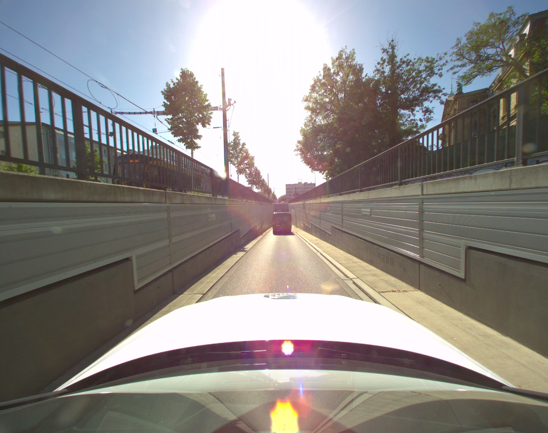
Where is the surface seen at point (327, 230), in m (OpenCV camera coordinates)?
(2.85, 0.87, 11.87)

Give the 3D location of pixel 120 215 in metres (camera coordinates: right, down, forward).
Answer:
(-2.15, 0.00, 2.79)

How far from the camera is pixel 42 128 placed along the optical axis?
2098 millimetres

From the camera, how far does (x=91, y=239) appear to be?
235 centimetres

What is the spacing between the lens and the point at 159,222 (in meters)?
3.69

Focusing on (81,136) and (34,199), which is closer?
(34,199)

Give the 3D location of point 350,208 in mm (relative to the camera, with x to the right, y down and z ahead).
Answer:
(2782, -261, 7912)

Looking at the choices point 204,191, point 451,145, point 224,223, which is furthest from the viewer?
point 224,223

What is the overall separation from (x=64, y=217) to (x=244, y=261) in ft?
17.8

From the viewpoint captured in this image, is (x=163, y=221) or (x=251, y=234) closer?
(x=163, y=221)

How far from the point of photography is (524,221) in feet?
7.38

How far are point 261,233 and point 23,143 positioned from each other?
19542 mm

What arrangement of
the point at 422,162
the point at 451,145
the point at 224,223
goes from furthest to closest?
the point at 224,223 > the point at 422,162 > the point at 451,145

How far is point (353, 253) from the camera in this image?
7.66 metres

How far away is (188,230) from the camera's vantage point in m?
4.80

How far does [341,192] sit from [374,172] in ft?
11.3

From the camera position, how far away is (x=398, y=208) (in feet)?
15.3

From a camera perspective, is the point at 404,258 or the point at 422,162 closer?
the point at 422,162

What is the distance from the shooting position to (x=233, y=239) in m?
9.45

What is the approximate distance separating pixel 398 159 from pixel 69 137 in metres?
5.93

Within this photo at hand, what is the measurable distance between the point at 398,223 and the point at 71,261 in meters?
5.49

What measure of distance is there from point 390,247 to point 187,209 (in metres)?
4.95

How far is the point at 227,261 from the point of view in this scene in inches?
286
